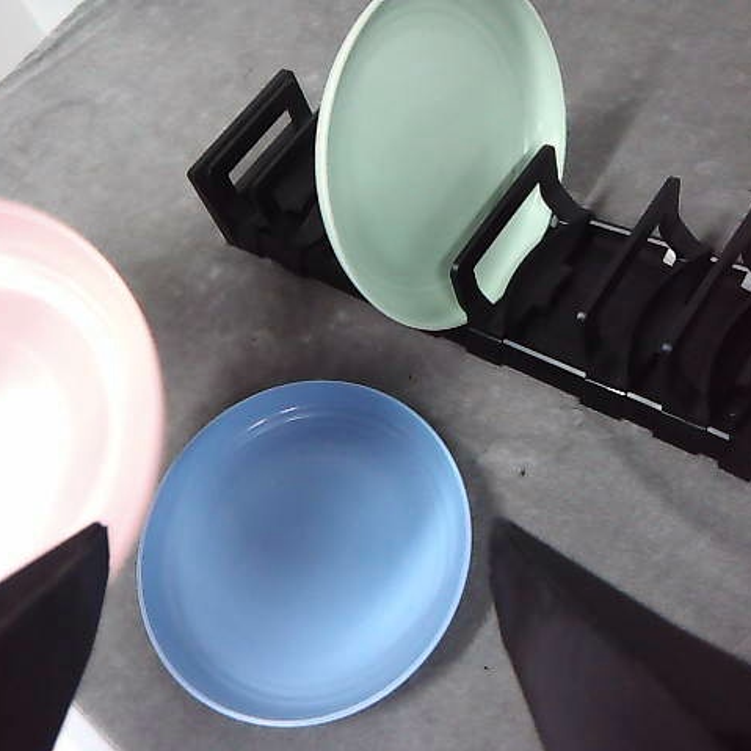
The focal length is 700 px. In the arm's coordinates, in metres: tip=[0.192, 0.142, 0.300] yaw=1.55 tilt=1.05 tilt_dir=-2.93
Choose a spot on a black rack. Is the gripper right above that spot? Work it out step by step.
Black rack: pixel (676, 377)
Where the gripper would land: below the picture
Error right in the picture ≈ 0.117 m
Error up in the picture ≈ 0.162 m
Picture right, in the arm's axes = (cos(yaw), sin(yaw)) = (cos(1.55), sin(1.55)) = (0.021, 1.000)
Picture up, in the arm's axes = (-sin(yaw), cos(yaw)) = (-1.000, 0.021)
Move = error right × picture right + error up × picture up = 0.117 × (0.021, 1.000) + 0.162 × (-1.000, 0.021) = (-0.160, 0.120) m
New position = tip + move = (0.192, 0.142) + (-0.160, 0.120) = (0.032, 0.262) m
Distance to move = √((-0.160)² + 0.120²) = 0.200 m
Lined up (within 0.02 m)? 0.200 ≥ 0.02, so no
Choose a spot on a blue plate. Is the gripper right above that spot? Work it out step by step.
Blue plate: pixel (306, 544)
Where the gripper would land: below the picture
Error right in the picture ≈ -0.092 m
Error up in the picture ≈ 0.117 m
Picture right, in the arm's axes = (cos(yaw), sin(yaw)) = (cos(1.55), sin(1.55)) = (0.021, 1.000)
Picture up, in the arm's axes = (-sin(yaw), cos(yaw)) = (-1.000, 0.021)
Move = error right × picture right + error up × picture up = -0.092 × (0.021, 1.000) + 0.117 × (-1.000, 0.021) = (-0.119, -0.090) m
New position = tip + move = (0.192, 0.142) + (-0.119, -0.090) = (0.073, 0.052) m
Distance to move = √((-0.119)² + (-0.090)²) = 0.149 m
Lined up (within 0.02 m)? 0.149 ≥ 0.02, so no
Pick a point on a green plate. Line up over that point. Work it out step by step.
Green plate: pixel (442, 97)
Where the gripper would land: below the picture
Error right in the picture ≈ 0.034 m
Error up in the picture ≈ 0.327 m
Picture right, in the arm's axes = (cos(yaw), sin(yaw)) = (cos(1.55), sin(1.55)) = (0.021, 1.000)
Picture up, in the arm's axes = (-sin(yaw), cos(yaw)) = (-1.000, 0.021)
Move = error right × picture right + error up × picture up = 0.034 × (0.021, 1.000) + 0.327 × (-1.000, 0.021) = (-0.326, 0.041) m
New position = tip + move = (0.192, 0.142) + (-0.326, 0.041) = (-0.134, 0.183) m
Distance to move = √((-0.326)² + 0.041²) = 0.329 m
Lined up before the move (within 0.02 m)? 0.329 ≥ 0.02, so no
